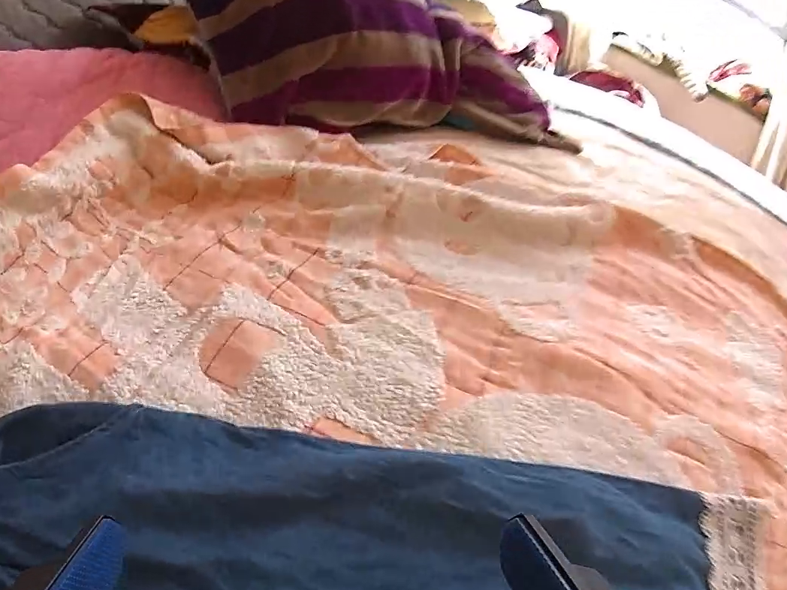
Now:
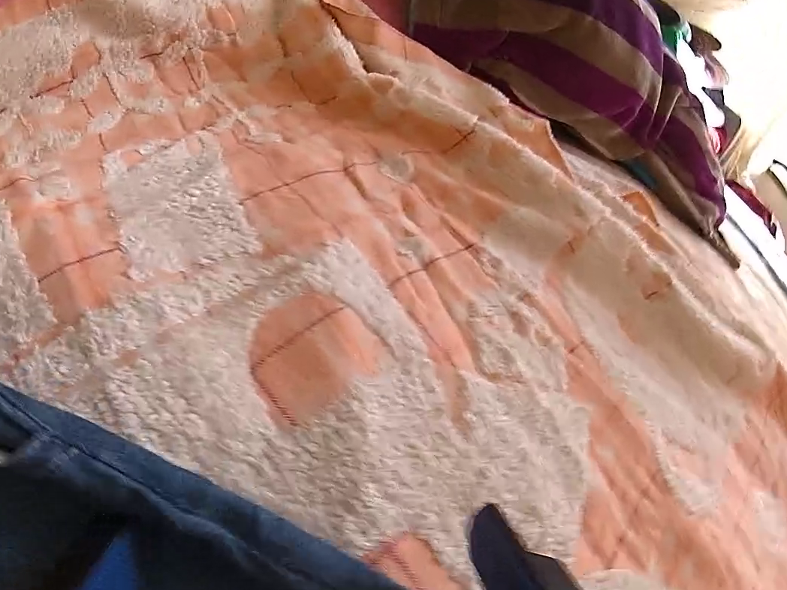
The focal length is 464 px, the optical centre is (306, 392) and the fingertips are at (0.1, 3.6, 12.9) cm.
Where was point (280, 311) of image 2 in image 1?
[209, 337]
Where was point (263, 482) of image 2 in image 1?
[230, 421]
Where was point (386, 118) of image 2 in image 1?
[234, 191]
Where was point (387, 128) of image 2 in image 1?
[238, 197]
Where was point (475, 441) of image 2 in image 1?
[348, 358]
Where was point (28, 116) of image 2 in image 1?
[5, 287]
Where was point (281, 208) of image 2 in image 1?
[190, 282]
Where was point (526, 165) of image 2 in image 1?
[338, 178]
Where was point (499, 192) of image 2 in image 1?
[326, 205]
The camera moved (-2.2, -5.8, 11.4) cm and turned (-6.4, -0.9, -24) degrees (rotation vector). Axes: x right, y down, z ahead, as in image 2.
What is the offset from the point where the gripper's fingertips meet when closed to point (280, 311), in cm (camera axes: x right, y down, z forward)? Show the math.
Match in image 1: (209, 337)
Lens distortion: small
With the camera's turn undone = (209, 337) rotated by (6.4, 0.9, 24) degrees = (256, 251)
Shift in y = 251 − 311 = -60 px
Pixels from centre = 251 − 392 = -141 px
Depth = (focal length × move down − pixels from centre × move ahead) ÷ shift = (464 × (-5.8) − (-141) × 11.4) ÷ (-60) = (-2691.2 − (-1607.4)) ÷ (-60) = -1083.8 ÷ (-60) = 18.1 cm
Right of the camera = (x − centre x) × depth ÷ focal length = (280 − 306) × 18.1 ÷ 464 = -1.0 cm
Down from the camera = (y − centre y) × depth ÷ focal length = (311 − 392) × 18.1 ÷ 464 = -3.2 cm
Offset = (right, down, depth) − fingertips = (-1.0, -3.2, 18.1) − (0.1, 3.6, 12.9) = (-1.1, -6.8, 5.2) cm
Between the fingers? no
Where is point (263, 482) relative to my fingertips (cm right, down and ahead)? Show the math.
Match in image 1: (230, 421)
Lens distortion: small
With the camera's turn undone = (230, 421) rotated by (6.4, 0.9, 24) degrees = (243, 339)
Shift in y = 339 − 482 = -143 px
Pixels from centre = 339 − 392 = -53 px
Depth = (focal length × move down − pixels from centre × move ahead) ÷ shift = (464 × (-5.8) − (-53) × 11.4) ÷ (-143) = (-2691.2 − (-604.2)) ÷ (-143) = -2087 ÷ (-143) = 14.6 cm
Right of the camera = (x − centre x) × depth ÷ focal length = (263 − 306) × 14.6 ÷ 464 = -1.4 cm
Down from the camera = (y − centre y) × depth ÷ focal length = (482 − 392) × 14.6 ÷ 464 = 2.8 cm
Offset = (right, down, depth) − fingertips = (-1.4, 2.8, 14.6) − (0.1, 3.6, 12.9) = (-1.5, -0.8, 1.7) cm
Between the fingers? no
